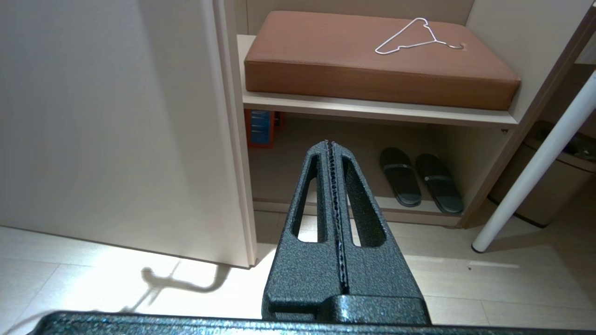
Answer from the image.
Distance, the spot at (514, 228) to the bin seen at (549, 185), in inches? A rough figure will do. Just the number.
=> 7
Report the point-to-point distance between the spot at (427, 110) and the spot at (35, 111). In inches, please. A rough figure will do. Just the number.
=> 35
Distance from the spot at (58, 246) to the spot at (135, 262), in inches? A rough figure will do. Just the number.
=> 10
Would you say the bin seen at (549, 185) or the spot at (35, 111) is farther from the camera?
=> bin seen at (549, 185)
camera to the spot at (514, 228) distance pls
In inches, please. A rough figure will do. Just the number.
=> 40
Please identify which of the spot at (58, 246) and the spot at (427, 110) is nearest the camera.
=> spot at (427, 110)
